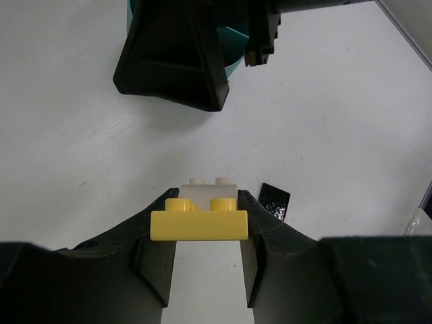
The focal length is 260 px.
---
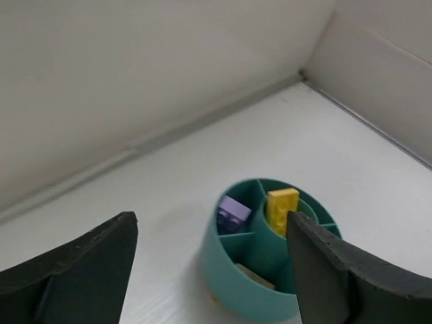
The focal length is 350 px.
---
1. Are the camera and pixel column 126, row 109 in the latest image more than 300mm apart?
Yes.
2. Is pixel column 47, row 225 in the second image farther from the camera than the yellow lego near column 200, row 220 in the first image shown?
Yes.
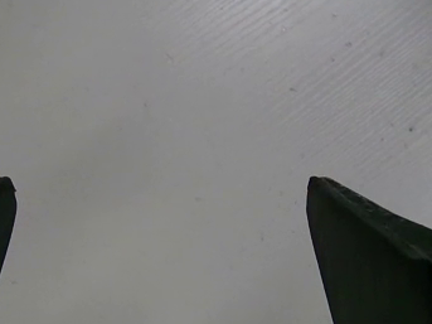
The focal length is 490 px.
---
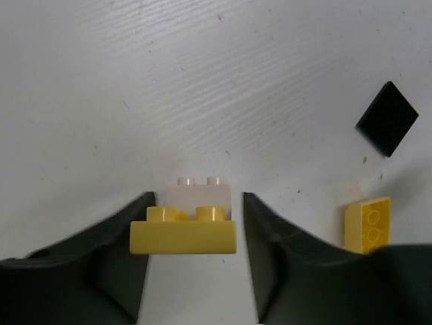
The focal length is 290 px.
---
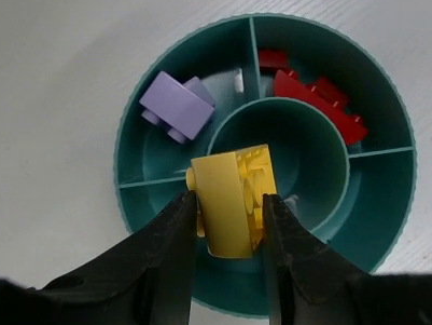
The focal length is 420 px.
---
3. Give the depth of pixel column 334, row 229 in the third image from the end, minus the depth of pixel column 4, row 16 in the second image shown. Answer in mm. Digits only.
-164
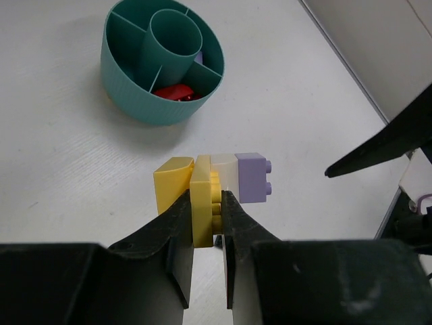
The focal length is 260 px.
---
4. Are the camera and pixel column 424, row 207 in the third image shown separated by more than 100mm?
Yes.
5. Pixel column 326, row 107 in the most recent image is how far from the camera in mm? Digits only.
583
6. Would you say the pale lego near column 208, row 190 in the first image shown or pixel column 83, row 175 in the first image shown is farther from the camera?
pixel column 83, row 175 in the first image shown
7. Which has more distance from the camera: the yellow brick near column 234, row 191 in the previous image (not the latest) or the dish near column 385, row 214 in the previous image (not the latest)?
dish
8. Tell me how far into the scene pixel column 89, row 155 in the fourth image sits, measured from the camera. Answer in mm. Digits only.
190
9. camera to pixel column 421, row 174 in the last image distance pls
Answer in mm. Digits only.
683
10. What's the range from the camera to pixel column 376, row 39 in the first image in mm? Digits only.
560
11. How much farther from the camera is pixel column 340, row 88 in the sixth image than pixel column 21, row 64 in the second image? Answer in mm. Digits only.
300
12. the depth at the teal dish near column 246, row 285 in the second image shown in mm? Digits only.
322
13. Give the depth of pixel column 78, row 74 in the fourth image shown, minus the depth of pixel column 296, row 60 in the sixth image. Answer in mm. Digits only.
-397
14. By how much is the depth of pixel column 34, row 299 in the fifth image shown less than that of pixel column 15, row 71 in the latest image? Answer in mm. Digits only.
273
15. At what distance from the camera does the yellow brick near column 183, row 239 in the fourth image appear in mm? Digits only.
101
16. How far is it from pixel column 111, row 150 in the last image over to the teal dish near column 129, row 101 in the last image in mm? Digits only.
71
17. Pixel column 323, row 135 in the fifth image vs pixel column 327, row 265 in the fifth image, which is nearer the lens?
pixel column 327, row 265 in the fifth image
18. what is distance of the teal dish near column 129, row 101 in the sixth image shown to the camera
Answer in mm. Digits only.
314
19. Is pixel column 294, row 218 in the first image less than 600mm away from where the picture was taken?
Yes.
